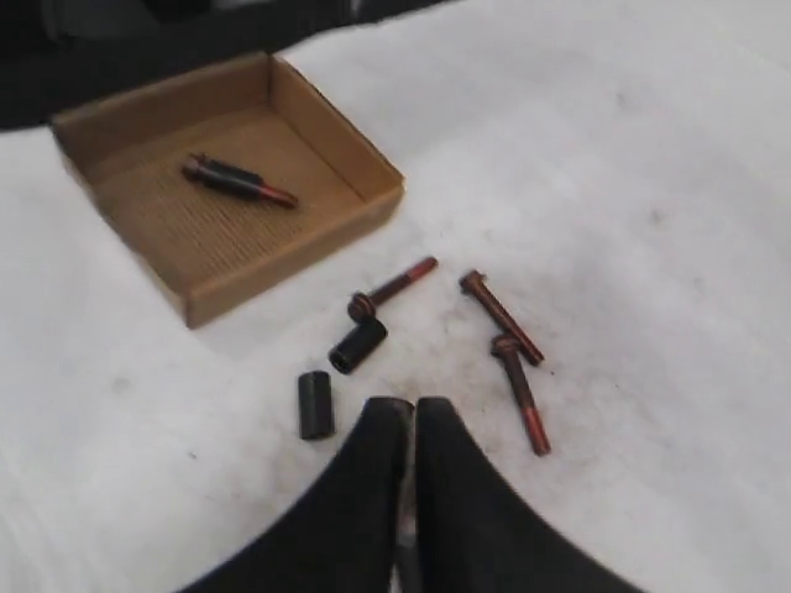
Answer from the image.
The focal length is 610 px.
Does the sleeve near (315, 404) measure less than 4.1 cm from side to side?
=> yes
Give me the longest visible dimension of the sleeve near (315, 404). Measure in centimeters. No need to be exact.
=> I'd put the sleeve near (315, 404) at 4 cm.
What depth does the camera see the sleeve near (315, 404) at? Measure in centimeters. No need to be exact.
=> Depth: 32 cm.
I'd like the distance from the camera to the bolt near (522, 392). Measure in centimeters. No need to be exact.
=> I'd say 36 cm.
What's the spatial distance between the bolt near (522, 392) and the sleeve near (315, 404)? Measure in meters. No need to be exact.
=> Estimated: 0.12 m.
